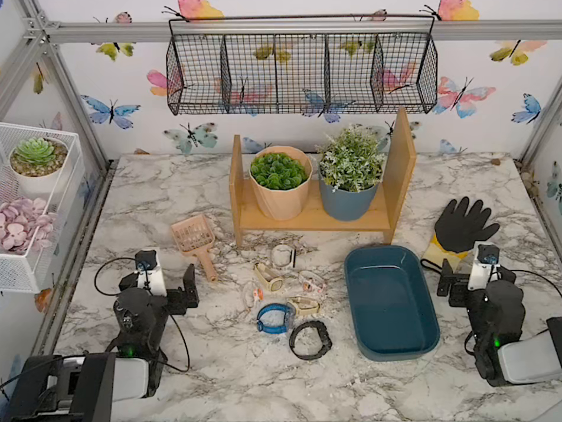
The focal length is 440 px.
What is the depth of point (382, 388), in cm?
85.5
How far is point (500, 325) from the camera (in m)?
0.715
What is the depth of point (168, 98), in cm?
90.8
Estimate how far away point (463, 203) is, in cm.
113.1
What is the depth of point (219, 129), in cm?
120.9
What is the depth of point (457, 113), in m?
1.159
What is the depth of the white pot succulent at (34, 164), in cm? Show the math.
Real span ≈ 8.8 cm
Edges: (7, 155), (60, 173)
Apparent span = √((60 - 7)² + (173 - 155)²) = 56 px
Depth = focal length · real span / apparent span = 440 · 8.8 / 56 = 69.1 cm
